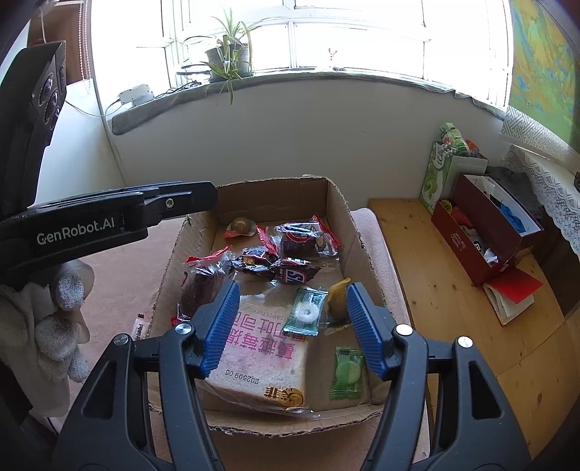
At what distance from the camera does the green packet at (346, 373) appear?
About 148 mm.

the green bag at (436, 173) or the round brown sweet at (241, 226) nearer to camera
the round brown sweet

How much distance lies between the potted plant at (228, 54) and the small packet at (140, 327), point to point?
About 557 mm apart.

Work out how far the shallow cardboard box at (354, 232) is from the camera's viewpoint.
203 mm or so.

Range to the small packet at (140, 327)?
Somewhere near 189 mm.

distance camera the potted plant at (228, 54)
That's 389 mm.

i need the depth for the wooden bench at (452, 297)
Its depth is about 443 mm.

I'd like the distance from the camera to pixel (215, 117).
About 584 mm.

